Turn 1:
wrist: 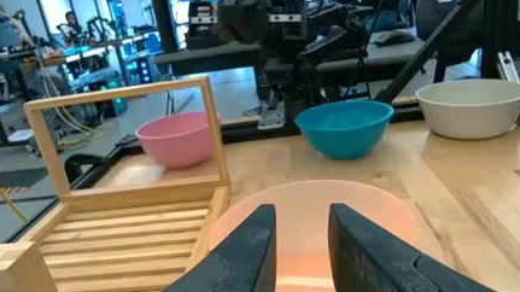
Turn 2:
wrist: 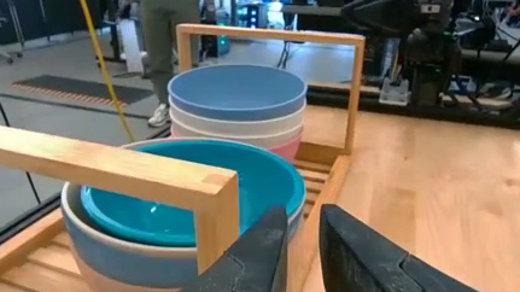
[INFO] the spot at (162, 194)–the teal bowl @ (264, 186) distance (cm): 16.6
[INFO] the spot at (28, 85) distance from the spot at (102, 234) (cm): 391.7
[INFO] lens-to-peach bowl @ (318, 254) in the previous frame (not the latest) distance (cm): 38.4
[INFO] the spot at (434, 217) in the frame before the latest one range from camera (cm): 41.2
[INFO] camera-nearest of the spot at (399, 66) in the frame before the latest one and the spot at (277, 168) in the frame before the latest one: spot at (277, 168) in the frame before the latest one
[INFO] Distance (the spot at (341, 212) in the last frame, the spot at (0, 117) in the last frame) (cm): 336.1
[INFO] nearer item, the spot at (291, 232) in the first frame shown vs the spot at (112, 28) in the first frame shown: spot at (291, 232) in the first frame shown
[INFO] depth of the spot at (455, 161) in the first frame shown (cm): 53.5
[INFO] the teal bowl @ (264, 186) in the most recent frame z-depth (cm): 30.6
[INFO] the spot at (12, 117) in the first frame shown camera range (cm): 445.0
